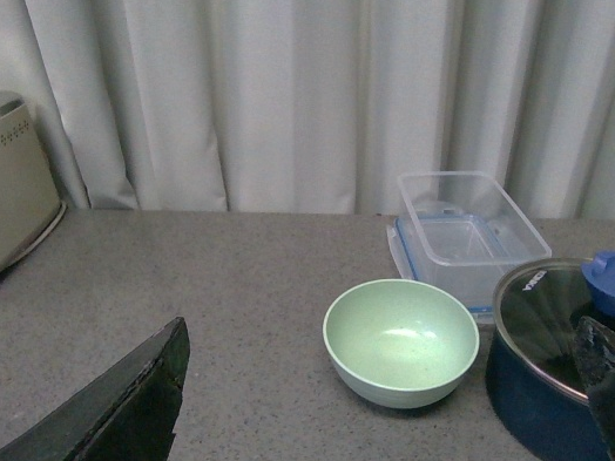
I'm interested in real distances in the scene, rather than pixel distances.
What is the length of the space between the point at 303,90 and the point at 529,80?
30.9 cm

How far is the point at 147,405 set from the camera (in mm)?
84

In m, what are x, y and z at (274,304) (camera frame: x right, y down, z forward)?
(-0.037, 0.084, 0.536)

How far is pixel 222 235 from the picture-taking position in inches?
26.57

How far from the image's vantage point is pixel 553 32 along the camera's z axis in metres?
0.580

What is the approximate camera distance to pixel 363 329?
45.7cm

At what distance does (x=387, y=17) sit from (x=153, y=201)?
435mm

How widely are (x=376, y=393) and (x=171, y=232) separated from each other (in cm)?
42.2

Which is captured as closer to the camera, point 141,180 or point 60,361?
point 60,361

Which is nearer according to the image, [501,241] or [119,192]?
[501,241]

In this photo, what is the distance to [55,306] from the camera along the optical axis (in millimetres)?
553

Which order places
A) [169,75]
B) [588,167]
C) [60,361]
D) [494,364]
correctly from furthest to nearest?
[588,167], [169,75], [60,361], [494,364]

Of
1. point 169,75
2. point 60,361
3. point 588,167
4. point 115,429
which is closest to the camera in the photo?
point 115,429

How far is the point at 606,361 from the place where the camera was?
8.7 centimetres

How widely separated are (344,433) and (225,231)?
0.371 metres

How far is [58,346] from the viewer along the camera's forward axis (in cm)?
49.5

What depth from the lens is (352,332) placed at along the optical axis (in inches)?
17.62

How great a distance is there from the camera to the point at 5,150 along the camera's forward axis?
1.933 ft

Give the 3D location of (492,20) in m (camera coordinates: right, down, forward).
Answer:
(0.231, -0.263, 0.565)

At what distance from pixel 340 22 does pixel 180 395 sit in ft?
1.815

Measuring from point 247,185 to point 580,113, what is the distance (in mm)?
471

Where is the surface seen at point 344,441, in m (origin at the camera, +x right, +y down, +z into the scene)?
(0.031, 0.173, 0.382)
